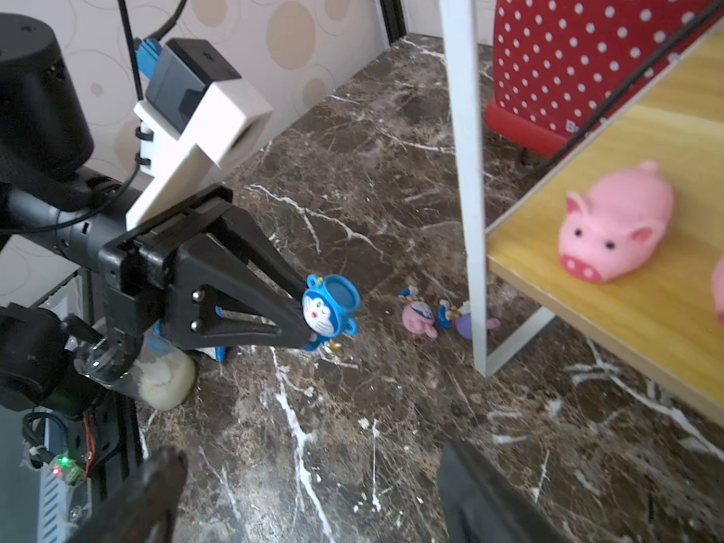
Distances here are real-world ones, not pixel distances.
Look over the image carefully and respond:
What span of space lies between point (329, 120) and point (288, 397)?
1.508ft

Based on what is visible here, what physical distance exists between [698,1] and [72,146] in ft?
1.26

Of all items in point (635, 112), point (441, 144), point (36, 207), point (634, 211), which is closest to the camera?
point (634, 211)

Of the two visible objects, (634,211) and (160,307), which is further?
(160,307)

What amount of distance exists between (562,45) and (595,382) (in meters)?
0.26

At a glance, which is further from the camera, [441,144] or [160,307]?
[441,144]

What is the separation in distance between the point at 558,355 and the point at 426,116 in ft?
1.20

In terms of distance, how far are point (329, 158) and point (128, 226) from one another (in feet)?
1.38

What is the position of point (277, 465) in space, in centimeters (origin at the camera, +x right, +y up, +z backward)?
(-8.0, -16.6, -31.8)

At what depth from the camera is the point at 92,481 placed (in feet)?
1.16

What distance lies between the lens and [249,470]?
12.68 inches

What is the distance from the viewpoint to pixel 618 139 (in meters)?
0.20

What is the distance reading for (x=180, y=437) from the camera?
0.36 meters

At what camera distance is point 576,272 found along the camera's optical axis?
6.47 inches

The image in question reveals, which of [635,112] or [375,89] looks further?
[375,89]

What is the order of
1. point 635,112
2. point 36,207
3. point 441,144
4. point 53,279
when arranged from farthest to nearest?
point 53,279 > point 441,144 > point 635,112 > point 36,207

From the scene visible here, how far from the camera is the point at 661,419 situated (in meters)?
0.27

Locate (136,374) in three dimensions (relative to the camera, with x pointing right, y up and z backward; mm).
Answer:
(-230, -97, -327)

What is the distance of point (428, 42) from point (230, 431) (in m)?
0.68

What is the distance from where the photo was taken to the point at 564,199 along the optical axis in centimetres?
19.3

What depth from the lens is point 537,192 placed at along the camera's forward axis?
20.0cm

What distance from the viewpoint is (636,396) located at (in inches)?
11.16

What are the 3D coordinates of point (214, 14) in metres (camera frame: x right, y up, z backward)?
(-0.250, 0.403, -0.544)
